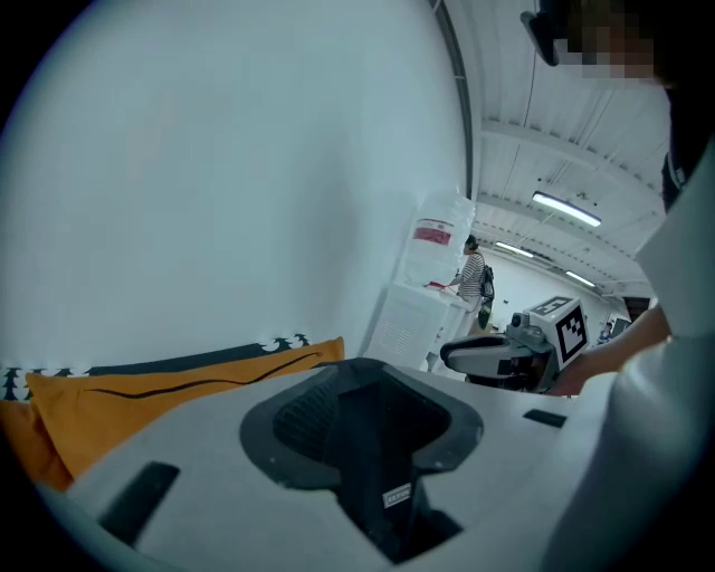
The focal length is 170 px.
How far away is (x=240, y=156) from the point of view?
0.663 ft

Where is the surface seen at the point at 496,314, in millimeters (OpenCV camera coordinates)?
(4652, 993, 4600)

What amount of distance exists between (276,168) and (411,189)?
26.73 inches

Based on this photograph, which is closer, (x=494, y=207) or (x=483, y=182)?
(x=483, y=182)

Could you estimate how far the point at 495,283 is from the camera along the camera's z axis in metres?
4.55

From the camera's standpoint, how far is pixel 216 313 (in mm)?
258

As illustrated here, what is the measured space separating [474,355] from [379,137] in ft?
2.02

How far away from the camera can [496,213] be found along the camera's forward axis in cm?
297.8

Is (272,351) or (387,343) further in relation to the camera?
(387,343)

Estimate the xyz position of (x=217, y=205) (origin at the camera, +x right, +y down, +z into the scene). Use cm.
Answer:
(-21.9, -12.6, 20.6)

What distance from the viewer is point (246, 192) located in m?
0.24

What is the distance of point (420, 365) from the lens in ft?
2.23

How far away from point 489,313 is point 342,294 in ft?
6.83

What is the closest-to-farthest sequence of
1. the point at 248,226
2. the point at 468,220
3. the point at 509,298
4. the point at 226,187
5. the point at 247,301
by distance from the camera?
the point at 226,187
the point at 248,226
the point at 247,301
the point at 468,220
the point at 509,298

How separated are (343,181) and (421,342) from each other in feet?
2.20

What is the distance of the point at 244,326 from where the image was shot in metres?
0.32

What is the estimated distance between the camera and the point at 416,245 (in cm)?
73.6

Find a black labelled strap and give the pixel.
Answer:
(380, 475)
